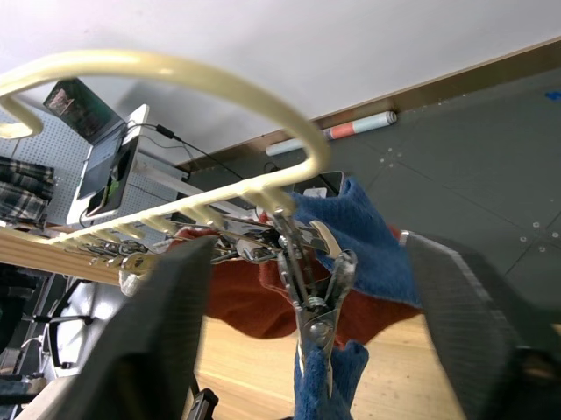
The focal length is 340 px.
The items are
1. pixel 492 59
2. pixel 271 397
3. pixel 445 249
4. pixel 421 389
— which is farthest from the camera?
pixel 492 59

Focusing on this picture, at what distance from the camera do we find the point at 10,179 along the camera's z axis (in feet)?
4.62

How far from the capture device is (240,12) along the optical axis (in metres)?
0.92

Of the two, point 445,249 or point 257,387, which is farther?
point 257,387

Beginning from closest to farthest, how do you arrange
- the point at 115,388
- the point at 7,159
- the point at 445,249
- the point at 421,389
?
the point at 115,388 → the point at 445,249 → the point at 421,389 → the point at 7,159

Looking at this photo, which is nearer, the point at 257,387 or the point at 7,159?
the point at 257,387

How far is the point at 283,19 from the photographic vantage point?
917mm

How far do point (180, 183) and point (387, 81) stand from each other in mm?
807

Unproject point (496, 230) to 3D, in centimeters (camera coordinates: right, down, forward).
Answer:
(54.8, 5.9, 85.6)

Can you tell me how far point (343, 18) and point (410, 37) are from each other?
0.615 feet

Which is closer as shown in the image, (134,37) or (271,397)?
(271,397)

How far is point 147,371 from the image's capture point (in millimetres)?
65

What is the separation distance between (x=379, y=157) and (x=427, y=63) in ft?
1.06

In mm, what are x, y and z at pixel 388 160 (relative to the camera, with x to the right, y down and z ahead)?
(361, -156, 1135)

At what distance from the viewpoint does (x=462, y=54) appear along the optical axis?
922 millimetres

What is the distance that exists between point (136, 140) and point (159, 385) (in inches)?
45.42

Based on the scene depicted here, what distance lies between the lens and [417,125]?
1105 mm

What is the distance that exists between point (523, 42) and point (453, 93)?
21.1 cm

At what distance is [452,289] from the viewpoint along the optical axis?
0.250 feet

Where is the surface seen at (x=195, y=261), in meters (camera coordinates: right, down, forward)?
(-0.022, 0.014, 0.089)

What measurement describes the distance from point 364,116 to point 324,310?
3.944 ft

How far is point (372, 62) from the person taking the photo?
3.304 feet

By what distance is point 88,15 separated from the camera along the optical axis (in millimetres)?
1022
